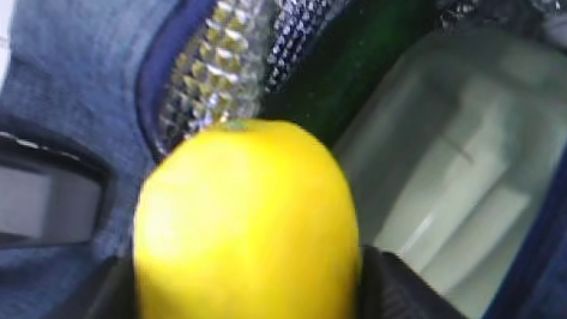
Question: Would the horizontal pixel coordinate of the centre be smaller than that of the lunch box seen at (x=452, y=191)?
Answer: yes

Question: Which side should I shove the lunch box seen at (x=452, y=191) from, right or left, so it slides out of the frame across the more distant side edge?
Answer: right

